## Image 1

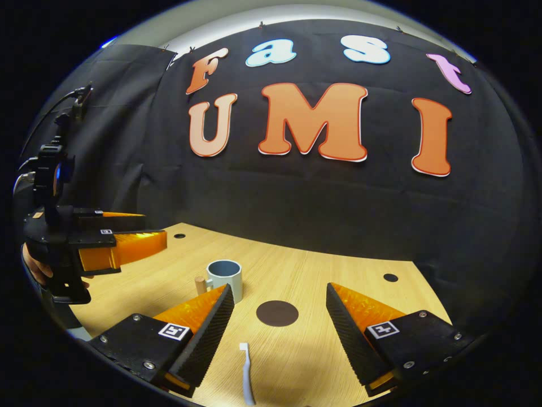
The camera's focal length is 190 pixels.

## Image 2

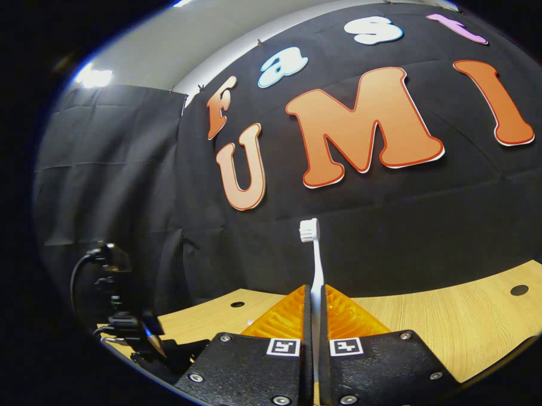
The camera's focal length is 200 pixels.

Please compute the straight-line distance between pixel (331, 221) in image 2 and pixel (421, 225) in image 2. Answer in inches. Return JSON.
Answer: {"estimate_in": 9}
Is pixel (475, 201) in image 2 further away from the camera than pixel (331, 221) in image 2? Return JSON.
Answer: {"estimate": false}
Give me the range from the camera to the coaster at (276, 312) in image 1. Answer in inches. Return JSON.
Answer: {"estimate_in": 12}
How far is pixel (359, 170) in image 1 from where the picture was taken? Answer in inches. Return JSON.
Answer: {"estimate_in": 19}
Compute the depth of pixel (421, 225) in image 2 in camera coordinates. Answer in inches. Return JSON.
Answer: {"estimate_in": 12}
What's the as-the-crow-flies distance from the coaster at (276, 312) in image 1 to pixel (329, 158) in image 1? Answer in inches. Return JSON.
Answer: {"estimate_in": 19}
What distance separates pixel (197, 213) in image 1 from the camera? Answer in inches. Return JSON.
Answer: {"estimate_in": 33}
